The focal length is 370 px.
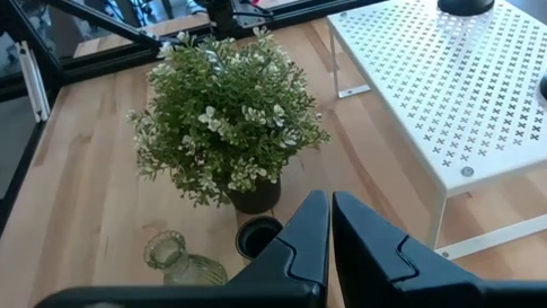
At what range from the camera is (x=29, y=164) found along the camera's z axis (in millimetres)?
631

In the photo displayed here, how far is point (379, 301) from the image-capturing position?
6.7 cm

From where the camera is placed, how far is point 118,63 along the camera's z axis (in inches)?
31.02

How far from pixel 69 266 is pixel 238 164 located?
0.29 metres

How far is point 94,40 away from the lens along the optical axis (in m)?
0.90

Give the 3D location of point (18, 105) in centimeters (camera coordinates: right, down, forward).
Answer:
(-53.2, -10.2, 81.1)

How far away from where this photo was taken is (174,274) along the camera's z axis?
0.36 m

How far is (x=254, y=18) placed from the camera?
78.5cm

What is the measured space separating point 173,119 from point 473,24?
359 millimetres

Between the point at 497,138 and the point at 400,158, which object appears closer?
the point at 497,138

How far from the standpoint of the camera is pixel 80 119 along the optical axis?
69.7 centimetres

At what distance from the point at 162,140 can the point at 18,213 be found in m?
0.35

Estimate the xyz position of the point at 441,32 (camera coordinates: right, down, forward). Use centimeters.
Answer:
(20.0, -14.5, 42.0)

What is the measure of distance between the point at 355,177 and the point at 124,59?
0.57 meters

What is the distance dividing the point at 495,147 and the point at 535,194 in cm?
17.2

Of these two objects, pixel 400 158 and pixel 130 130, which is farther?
pixel 130 130

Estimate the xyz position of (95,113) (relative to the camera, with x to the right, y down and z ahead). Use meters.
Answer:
(-0.324, -0.075, 0.700)

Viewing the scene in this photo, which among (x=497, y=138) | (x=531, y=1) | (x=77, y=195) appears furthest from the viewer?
(x=531, y=1)

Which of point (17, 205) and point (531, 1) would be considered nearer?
point (17, 205)

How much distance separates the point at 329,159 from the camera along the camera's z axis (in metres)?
0.51

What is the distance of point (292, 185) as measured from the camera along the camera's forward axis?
0.49 metres

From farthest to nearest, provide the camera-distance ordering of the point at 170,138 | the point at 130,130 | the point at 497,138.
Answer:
1. the point at 130,130
2. the point at 170,138
3. the point at 497,138

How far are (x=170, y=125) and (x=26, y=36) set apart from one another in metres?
0.54
